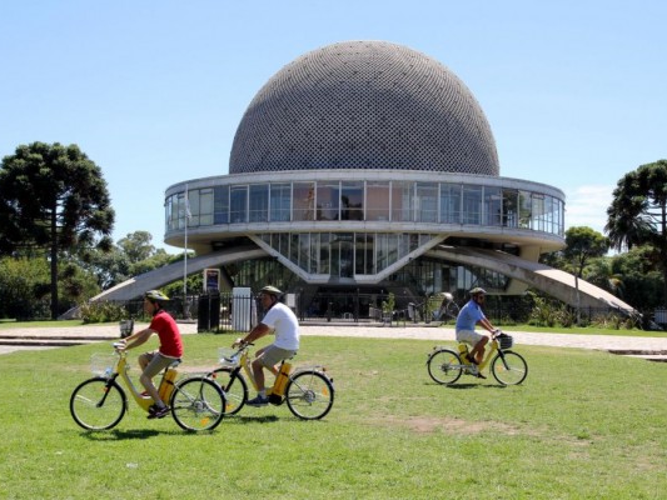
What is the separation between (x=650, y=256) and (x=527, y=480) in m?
38.5

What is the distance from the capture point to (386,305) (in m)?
27.4

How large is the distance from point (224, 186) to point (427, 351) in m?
25.6

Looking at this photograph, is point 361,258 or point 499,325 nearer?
point 499,325

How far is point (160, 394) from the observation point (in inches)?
296

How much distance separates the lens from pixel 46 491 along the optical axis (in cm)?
516

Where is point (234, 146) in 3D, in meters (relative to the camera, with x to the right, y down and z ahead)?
(-5.71, -5.96, 47.36)

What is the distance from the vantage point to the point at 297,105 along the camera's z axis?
141 ft

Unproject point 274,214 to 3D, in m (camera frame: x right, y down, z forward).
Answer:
(-2.75, -1.67, 38.40)

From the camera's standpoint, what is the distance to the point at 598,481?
18.7 feet

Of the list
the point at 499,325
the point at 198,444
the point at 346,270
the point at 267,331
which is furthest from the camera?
the point at 346,270

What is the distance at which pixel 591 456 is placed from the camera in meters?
6.56

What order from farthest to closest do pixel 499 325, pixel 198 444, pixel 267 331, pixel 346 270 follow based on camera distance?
pixel 346 270
pixel 499 325
pixel 267 331
pixel 198 444

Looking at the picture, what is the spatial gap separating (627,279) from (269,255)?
2903 centimetres

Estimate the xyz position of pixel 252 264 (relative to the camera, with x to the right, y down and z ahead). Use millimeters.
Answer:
(-4123, 728, 41601)

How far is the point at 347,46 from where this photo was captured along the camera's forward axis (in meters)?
45.3

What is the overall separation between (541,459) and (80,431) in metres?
3.93

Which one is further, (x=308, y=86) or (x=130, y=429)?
(x=308, y=86)

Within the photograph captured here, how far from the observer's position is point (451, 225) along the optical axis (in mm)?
38271

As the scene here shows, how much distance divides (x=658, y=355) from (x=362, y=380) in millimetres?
9442

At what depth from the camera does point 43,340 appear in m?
20.3

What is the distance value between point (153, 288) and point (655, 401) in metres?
31.5

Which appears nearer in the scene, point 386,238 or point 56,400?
point 56,400
